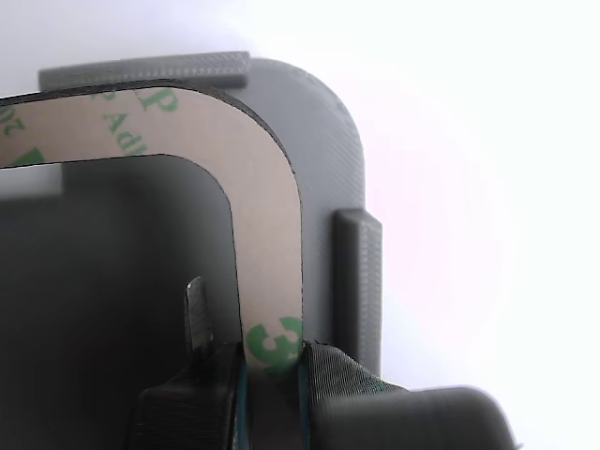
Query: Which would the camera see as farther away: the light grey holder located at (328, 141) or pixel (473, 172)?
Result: pixel (473, 172)
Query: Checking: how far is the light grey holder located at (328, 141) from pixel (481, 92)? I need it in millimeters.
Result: about 91 millimeters
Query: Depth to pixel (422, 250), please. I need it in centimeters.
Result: about 24.8 centimeters
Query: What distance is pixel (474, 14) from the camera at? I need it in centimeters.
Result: about 23.4 centimeters
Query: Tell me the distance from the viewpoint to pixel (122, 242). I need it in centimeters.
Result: about 18.1 centimeters
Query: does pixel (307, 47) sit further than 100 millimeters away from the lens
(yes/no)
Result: yes
